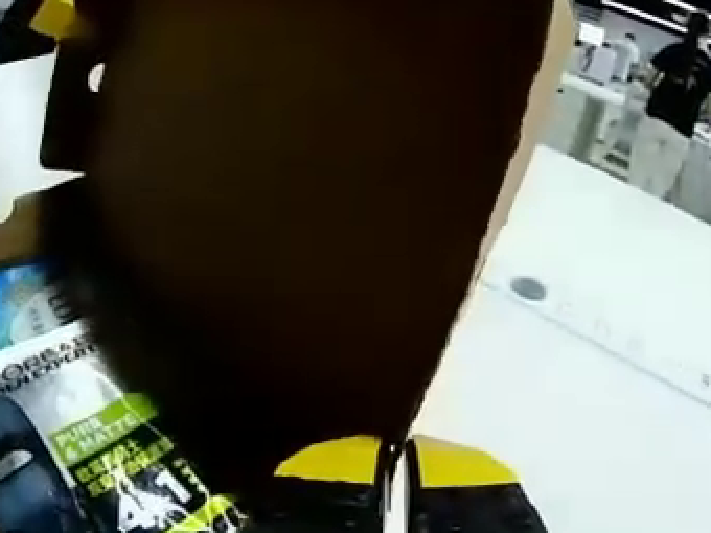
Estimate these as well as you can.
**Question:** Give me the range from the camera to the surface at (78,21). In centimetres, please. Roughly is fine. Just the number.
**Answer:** 21

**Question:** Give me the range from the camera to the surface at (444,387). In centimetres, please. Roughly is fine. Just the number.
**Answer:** 30

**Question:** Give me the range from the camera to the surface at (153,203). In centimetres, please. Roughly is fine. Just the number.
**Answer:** 22

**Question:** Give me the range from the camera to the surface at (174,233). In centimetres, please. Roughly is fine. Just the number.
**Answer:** 21

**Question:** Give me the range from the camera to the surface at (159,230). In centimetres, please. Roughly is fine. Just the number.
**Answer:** 22

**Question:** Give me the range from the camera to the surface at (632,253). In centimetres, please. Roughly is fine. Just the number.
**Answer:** 52

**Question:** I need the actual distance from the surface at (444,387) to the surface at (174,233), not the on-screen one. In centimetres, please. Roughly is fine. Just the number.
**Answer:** 20

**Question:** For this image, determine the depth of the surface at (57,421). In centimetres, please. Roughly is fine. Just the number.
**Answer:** 15

